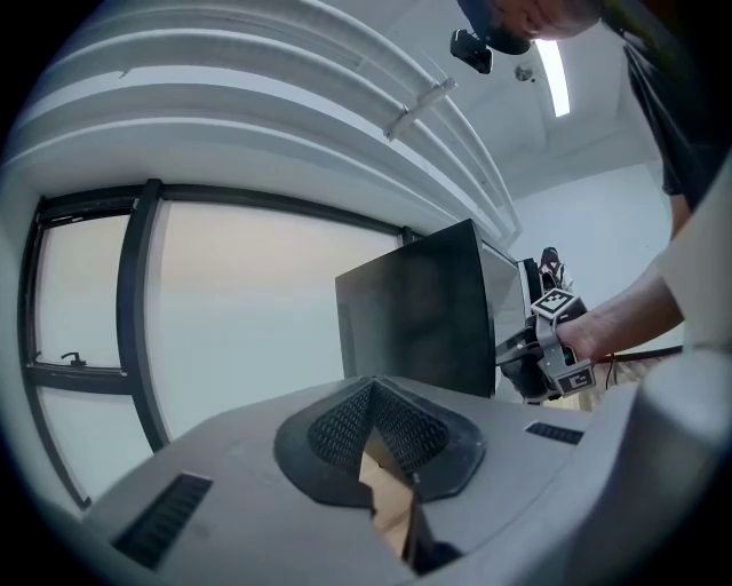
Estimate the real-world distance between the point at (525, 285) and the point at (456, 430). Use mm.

around 556 millimeters

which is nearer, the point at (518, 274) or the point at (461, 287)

the point at (461, 287)

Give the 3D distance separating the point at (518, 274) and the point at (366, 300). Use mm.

around 449 millimeters

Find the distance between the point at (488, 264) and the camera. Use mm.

around 285 millimeters

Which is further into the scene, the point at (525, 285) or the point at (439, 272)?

the point at (525, 285)

